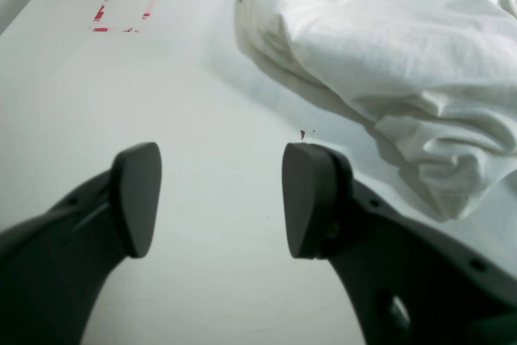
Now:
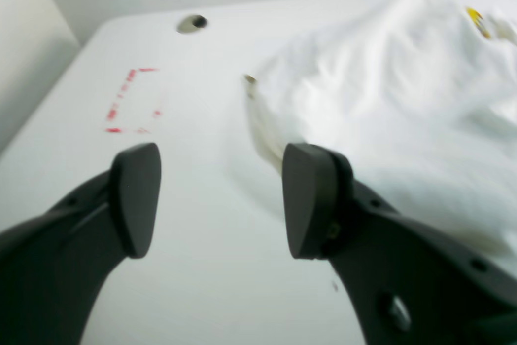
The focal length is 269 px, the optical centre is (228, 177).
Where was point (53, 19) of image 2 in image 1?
out of view
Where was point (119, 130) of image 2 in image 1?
[105, 29]
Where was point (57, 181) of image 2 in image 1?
[45, 74]
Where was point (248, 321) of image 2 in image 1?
[225, 181]
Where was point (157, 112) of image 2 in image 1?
[146, 14]
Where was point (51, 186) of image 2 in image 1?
[38, 78]
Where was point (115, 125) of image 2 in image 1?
[102, 24]
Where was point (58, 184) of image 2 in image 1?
[46, 76]
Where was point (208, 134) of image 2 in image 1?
[197, 33]
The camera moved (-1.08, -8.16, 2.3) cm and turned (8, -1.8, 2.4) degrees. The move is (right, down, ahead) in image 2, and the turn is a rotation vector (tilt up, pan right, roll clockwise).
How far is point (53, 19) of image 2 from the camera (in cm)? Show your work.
In image 1: out of view, so can't triangulate
Depth ≈ 68.8 cm
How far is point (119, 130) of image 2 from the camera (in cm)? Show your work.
In image 1: (105, 29)
Lens distortion: small
Without the rotation = (105, 29) rotated by (-8, 1.8, -2.4) degrees = (117, 81)
Shift in y = 81 - 130 = -49 px
Pixels from centre = 81 - 177 = -96 px
Depth = (focal length * move down - pixels from centre * move ahead) / shift = (269 * (-8.16) - (-96) * 2.3) / (-49) = (-2195.04 - (-220.8)) / (-49) = -1974.24 / (-49) = 40.3 cm
